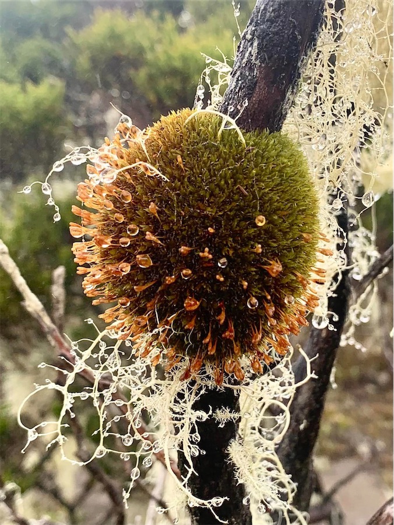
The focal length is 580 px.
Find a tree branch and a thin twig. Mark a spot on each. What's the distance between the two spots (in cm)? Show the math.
Tree branch: at (315, 389), depth ≈ 21.4 cm
Thin twig: at (58, 296), depth ≈ 19.7 cm
Offset in the image plane ≈ 9.8 cm
Depth offset = 21.4 - 19.7 = 1.7 cm
Total distance = √(offset in the image plane² + depth offset²) = √(9.8² + 1.7²) = 9.9 cm
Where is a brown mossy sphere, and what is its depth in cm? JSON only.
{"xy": [201, 242], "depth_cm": 14.2}
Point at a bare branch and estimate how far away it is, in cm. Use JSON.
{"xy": [264, 110], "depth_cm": 15.1}
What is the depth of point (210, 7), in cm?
21.6
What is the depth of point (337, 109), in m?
0.180
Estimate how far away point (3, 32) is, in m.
0.218
